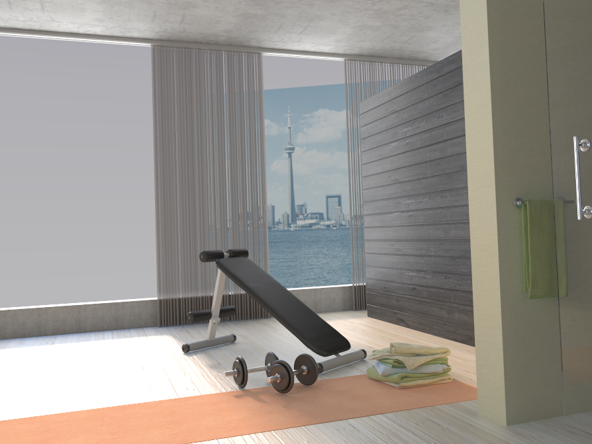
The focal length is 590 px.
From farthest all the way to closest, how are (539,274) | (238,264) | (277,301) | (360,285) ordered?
(360,285) > (238,264) > (277,301) > (539,274)

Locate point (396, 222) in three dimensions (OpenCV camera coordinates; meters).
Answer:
(0.90, 0.01, 5.20)

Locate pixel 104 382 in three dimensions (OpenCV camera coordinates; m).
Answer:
(-1.14, 0.96, 3.56)

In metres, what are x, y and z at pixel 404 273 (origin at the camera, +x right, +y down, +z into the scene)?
(0.94, 0.45, 5.10)

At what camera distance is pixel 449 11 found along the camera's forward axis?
5.12 m

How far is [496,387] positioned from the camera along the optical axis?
256 cm

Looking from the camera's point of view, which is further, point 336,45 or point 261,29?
point 336,45

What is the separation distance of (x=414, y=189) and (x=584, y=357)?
2.89m

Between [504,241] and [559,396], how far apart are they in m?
0.74

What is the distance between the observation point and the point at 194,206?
581 centimetres

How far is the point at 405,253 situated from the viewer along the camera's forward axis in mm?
5069

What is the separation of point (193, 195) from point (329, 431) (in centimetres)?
365

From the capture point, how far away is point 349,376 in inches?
136

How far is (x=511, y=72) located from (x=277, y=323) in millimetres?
3655

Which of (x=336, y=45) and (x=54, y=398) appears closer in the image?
(x=54, y=398)

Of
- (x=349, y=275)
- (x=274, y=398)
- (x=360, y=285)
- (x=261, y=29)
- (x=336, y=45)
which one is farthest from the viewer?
(x=349, y=275)

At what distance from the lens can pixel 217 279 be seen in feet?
14.6

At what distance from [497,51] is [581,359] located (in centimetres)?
133

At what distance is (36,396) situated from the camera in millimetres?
3323

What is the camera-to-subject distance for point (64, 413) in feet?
9.68

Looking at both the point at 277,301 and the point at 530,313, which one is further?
the point at 277,301

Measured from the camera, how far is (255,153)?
599 centimetres

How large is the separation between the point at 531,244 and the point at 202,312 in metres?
2.64
